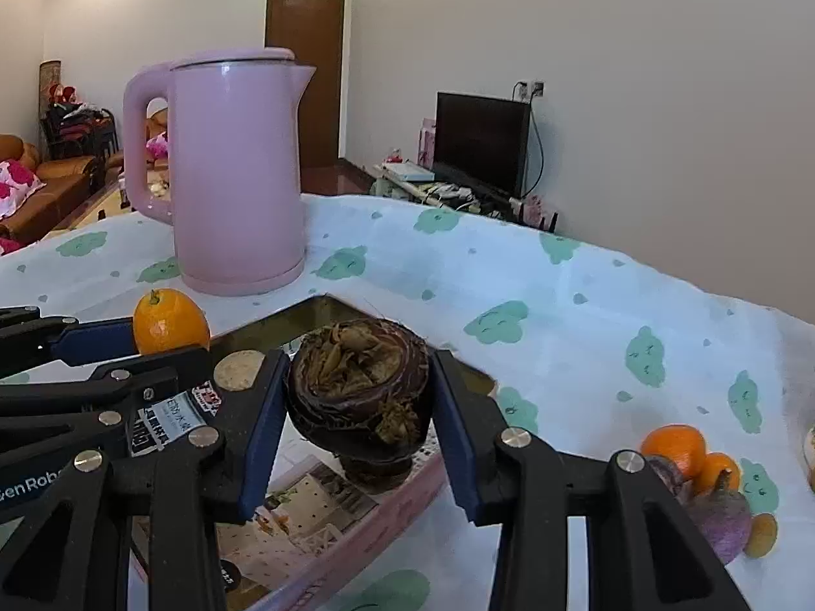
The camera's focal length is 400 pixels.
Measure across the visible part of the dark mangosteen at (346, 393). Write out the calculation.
Real span ≈ 4.0 cm
Edge pixels: (287, 379), (431, 414)
Span in the image = √((431 - 287)² + (414 - 379)²) = 148 px
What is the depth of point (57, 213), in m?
2.08
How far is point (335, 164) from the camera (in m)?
4.49
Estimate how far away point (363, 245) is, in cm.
43.3
